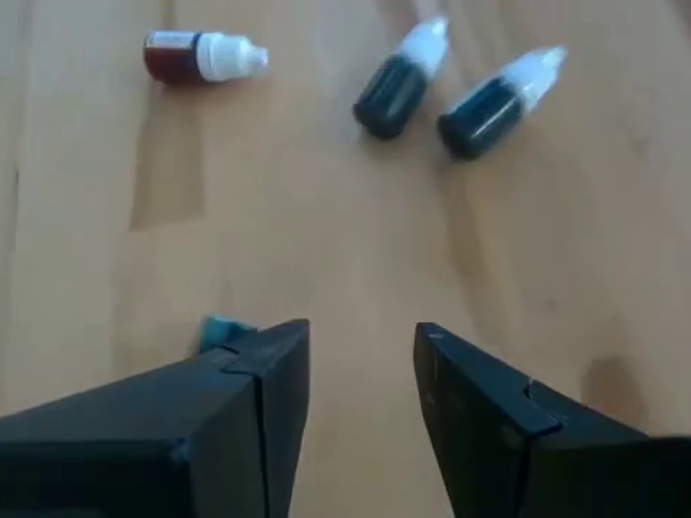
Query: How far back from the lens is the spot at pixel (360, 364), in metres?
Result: The depth is 0.15 m.
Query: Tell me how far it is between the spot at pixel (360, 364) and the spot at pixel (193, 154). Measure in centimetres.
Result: approx 11 cm
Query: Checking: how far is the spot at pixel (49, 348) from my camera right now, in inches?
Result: 6 in or so.
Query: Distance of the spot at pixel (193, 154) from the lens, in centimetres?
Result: I'd say 18 cm.
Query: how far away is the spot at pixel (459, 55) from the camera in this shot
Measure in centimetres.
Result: The camera is 18 cm from the spot at pixel (459, 55).
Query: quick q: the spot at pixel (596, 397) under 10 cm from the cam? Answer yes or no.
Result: no
